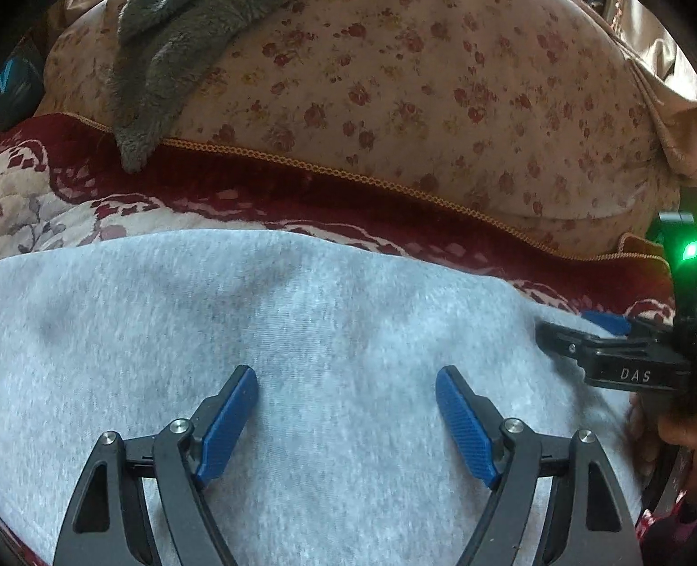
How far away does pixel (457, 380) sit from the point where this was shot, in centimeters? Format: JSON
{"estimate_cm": 10.0}

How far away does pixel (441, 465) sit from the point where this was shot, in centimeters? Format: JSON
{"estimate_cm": 9.0}

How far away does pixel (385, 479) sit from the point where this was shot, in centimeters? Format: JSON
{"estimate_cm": 8.5}

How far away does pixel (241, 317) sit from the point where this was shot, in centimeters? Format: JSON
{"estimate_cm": 12.0}

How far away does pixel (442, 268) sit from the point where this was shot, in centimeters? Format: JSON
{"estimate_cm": 16.7}

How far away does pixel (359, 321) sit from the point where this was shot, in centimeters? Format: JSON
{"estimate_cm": 13.0}

